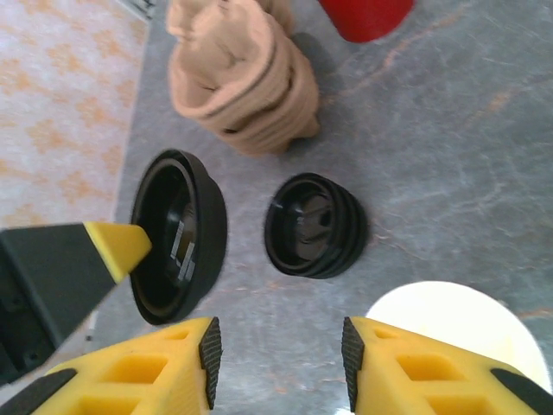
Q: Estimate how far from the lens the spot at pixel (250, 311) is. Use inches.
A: I'd say 14.7 inches.
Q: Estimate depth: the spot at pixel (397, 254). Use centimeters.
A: It's about 29.9 centimeters away.
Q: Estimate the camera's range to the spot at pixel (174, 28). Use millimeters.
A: I'd estimate 343 millimeters.
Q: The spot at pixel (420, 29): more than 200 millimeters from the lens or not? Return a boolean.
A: true
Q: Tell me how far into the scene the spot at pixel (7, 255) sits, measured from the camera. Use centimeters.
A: Somewhere near 15.0 centimeters.
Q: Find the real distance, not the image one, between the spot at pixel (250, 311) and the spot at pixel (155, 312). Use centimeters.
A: The distance is about 21.4 centimeters.
